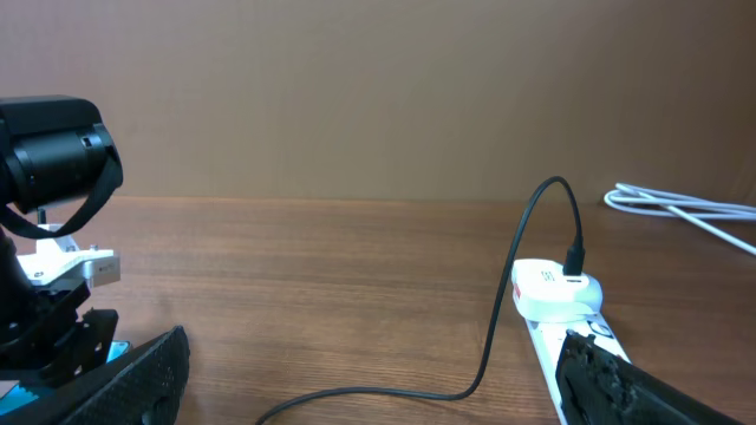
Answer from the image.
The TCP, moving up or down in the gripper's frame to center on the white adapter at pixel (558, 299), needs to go 13.2cm down.
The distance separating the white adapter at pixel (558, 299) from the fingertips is 28.2cm.
